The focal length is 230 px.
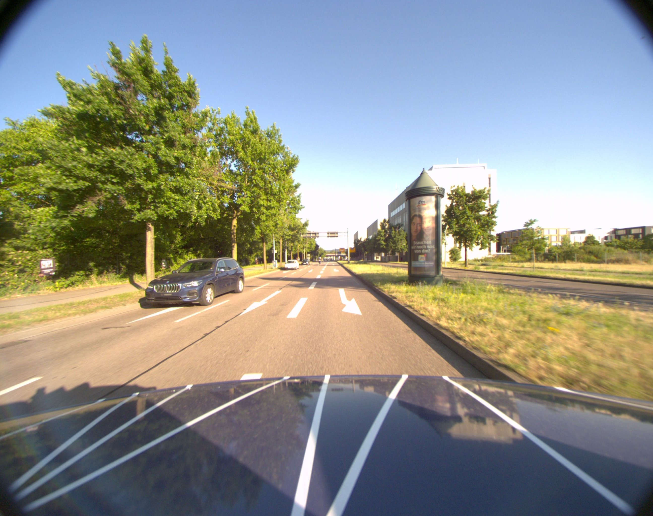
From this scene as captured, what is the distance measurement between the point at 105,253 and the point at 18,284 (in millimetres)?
4181

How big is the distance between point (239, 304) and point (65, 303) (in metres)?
7.38

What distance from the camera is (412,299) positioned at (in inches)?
285

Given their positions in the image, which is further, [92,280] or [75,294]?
[92,280]

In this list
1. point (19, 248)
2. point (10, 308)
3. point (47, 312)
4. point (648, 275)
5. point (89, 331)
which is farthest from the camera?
point (648, 275)

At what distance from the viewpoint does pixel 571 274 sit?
19068 millimetres

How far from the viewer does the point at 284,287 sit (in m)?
13.7

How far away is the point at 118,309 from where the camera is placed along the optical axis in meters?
8.14

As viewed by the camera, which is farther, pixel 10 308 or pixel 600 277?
pixel 600 277

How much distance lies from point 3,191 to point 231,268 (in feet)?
50.8

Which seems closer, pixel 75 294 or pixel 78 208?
pixel 78 208

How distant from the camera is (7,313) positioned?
7.79 m

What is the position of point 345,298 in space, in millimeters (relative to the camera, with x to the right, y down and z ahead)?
(719, 1541, 9268)

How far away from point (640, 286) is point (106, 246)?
30.2 metres

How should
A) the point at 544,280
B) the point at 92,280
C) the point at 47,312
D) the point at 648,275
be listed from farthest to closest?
the point at 648,275
the point at 544,280
the point at 92,280
the point at 47,312

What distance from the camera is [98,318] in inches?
278

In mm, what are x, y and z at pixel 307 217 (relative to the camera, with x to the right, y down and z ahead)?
(-3506, -7602, 40234)

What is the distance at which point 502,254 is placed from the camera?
54802mm

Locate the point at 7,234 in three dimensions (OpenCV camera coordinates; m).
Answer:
(-14.78, -1.19, 10.56)

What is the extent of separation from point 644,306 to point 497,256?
59.9 meters

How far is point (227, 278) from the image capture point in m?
9.89

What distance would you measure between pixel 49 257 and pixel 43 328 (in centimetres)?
812

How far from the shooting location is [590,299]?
28.7 feet
